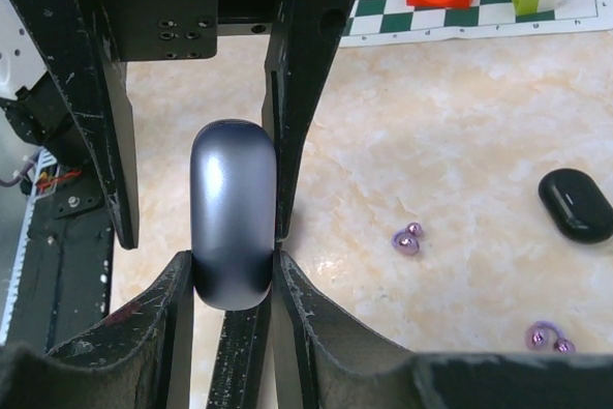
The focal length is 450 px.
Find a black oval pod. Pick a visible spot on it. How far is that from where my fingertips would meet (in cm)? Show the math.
Where the fingertips would meet: at (236, 261), depth ≈ 14.9 cm
Black oval pod: at (575, 202), depth ≈ 34.5 cm
Ahead = object depth - fingertip depth = 34.5 - 14.9 = 19.6 cm
Right of the fingertips ≈ 25.9 cm
Down from the fingertips ≈ -1.8 cm
Total distance = sqrt(ahead^2 + right^2 + down^2) = sqrt(19.6^2 + 25.9^2 + (-1.8)^2) = 32.5 cm
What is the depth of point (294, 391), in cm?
8.3
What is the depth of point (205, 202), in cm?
13.2
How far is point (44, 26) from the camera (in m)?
0.120
